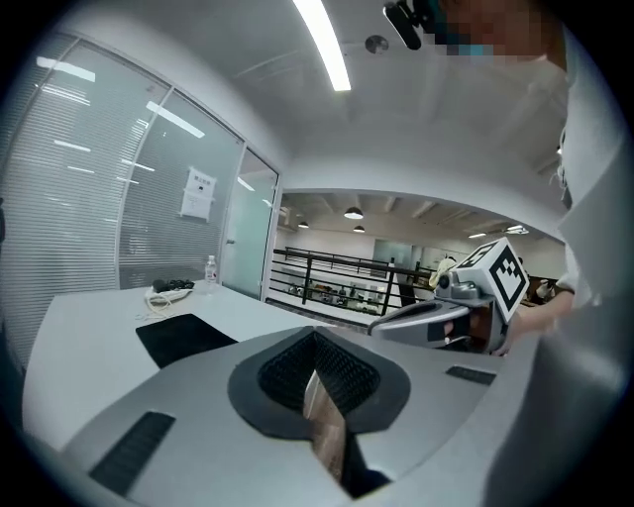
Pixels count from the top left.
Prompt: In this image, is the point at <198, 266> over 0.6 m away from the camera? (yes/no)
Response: yes

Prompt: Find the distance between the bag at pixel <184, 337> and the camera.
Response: 0.35 m

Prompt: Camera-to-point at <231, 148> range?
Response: 1.42 m

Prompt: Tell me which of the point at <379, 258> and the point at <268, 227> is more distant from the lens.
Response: the point at <379, 258>

